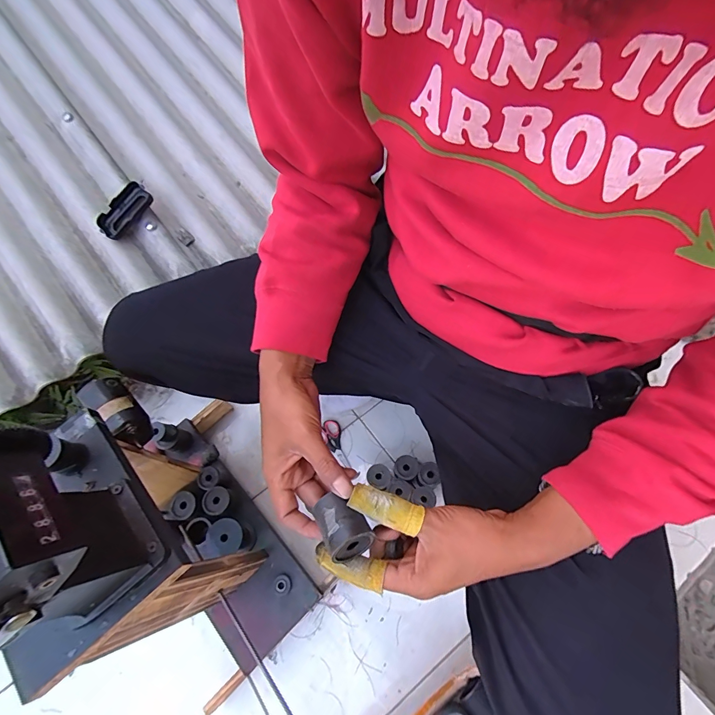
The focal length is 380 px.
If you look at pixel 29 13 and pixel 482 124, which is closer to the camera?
pixel 482 124

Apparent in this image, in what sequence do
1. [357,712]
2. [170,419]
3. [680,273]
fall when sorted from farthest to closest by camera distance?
1. [170,419]
2. [357,712]
3. [680,273]

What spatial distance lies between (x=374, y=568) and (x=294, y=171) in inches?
15.58

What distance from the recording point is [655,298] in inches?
9.66

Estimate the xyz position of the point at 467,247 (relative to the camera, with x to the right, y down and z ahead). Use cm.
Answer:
(9.1, -9.1, 31.3)

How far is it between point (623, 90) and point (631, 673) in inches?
16.99

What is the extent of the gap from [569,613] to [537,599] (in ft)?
0.089

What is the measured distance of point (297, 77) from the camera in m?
0.306

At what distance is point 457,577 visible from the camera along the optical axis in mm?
317

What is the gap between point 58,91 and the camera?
81.1cm

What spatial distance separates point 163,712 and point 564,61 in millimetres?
904

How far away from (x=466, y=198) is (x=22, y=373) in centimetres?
76.9

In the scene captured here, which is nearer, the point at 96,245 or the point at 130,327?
the point at 130,327

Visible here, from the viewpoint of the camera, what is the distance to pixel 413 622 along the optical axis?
613 millimetres

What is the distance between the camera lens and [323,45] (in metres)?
0.257

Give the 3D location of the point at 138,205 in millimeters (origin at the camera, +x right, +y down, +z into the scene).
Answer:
(-405, -282, 712)

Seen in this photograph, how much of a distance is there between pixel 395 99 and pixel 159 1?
3.544 feet

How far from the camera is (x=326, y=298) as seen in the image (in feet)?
1.396

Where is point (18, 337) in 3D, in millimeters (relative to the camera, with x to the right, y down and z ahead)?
(-577, -33, 655)

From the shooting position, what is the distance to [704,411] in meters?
0.294

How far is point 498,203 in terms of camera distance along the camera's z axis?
0.271 m

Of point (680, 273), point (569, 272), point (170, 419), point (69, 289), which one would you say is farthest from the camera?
point (170, 419)

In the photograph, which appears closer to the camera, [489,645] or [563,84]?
[563,84]
